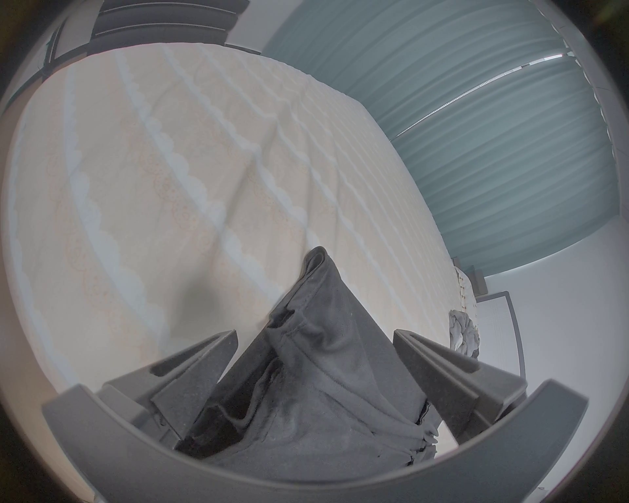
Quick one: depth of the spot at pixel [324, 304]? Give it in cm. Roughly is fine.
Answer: 15 centimeters
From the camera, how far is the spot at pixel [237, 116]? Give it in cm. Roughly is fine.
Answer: 16 centimeters
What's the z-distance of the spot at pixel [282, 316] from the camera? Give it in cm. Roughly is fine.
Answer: 13 centimeters
